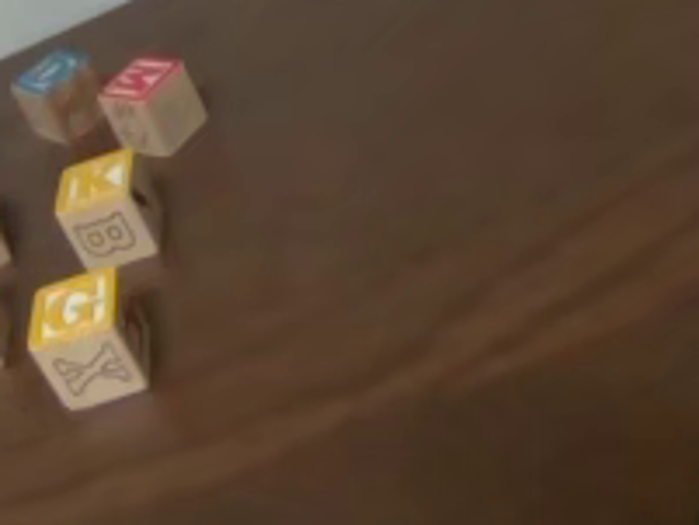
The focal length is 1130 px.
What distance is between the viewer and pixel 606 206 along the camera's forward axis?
0.368 meters

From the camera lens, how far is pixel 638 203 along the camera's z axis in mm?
365

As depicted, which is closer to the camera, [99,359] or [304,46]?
[99,359]

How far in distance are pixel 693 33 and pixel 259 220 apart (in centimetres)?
16.6

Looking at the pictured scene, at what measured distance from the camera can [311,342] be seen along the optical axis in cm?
36.1

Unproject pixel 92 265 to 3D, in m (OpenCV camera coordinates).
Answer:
(-0.096, 0.002, 0.417)

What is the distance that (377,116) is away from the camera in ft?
1.457

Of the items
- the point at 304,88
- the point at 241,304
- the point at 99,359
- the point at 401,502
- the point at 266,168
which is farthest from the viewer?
the point at 304,88

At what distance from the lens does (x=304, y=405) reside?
34.1cm

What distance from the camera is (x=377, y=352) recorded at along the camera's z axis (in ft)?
1.145

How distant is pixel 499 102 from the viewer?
1.398 feet

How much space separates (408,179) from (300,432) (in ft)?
0.372

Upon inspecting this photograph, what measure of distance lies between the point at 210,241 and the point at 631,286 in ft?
0.488

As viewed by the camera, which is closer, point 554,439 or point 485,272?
point 554,439

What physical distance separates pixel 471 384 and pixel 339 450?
4.1 centimetres

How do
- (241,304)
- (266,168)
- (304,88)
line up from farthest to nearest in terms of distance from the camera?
(304,88) > (266,168) > (241,304)

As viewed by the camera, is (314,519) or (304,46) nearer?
(314,519)

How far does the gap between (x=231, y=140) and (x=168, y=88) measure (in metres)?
0.034

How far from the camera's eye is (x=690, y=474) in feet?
0.955

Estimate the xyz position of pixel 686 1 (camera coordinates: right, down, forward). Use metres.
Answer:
(0.121, -0.097, 0.438)

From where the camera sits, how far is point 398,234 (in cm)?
38.6

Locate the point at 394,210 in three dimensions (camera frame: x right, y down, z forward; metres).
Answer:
(0.014, -0.018, 0.397)

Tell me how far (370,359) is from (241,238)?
0.086 metres
